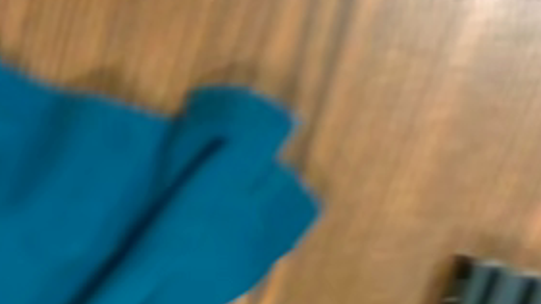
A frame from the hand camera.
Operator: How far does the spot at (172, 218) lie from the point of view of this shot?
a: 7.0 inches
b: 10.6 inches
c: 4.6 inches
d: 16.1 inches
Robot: b
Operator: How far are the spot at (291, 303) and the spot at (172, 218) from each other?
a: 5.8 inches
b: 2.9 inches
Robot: b
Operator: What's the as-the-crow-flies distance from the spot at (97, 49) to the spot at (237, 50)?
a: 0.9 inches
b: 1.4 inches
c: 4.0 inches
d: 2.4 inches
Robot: d
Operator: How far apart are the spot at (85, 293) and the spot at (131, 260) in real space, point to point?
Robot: 1.1 inches
